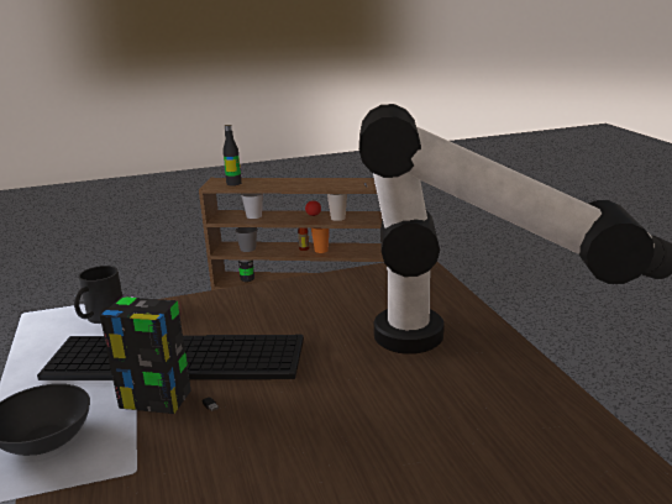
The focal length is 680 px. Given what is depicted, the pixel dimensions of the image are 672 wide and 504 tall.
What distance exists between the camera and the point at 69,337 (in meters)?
1.271

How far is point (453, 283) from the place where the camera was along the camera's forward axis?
1449mm

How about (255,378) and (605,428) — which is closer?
(605,428)

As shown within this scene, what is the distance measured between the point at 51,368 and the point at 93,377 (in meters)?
0.076

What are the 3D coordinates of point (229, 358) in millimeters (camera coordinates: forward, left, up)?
(1172, 182, -183)

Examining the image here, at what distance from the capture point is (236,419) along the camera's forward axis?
3.415ft

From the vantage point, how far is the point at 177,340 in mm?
1058

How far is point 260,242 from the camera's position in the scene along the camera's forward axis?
289.4cm

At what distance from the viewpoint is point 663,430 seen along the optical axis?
230.3cm

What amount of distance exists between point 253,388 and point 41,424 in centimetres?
32.1

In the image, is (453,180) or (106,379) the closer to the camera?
(453,180)

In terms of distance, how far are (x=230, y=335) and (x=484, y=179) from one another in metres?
0.541

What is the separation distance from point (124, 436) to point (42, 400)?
15.1 centimetres

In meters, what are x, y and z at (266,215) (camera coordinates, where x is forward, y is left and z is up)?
(2.787, 0.282, 0.148)

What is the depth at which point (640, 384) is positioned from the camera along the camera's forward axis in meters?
2.559

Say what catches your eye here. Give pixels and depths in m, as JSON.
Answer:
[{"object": "mug", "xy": [98, 292], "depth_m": 1.321}, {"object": "keyboard", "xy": [200, 357], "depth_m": 1.183}, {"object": "bowl", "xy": [37, 419], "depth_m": 1.049}, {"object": "box", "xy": [146, 353], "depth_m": 1.026}]

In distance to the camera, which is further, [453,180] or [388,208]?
[388,208]

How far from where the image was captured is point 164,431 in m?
1.021
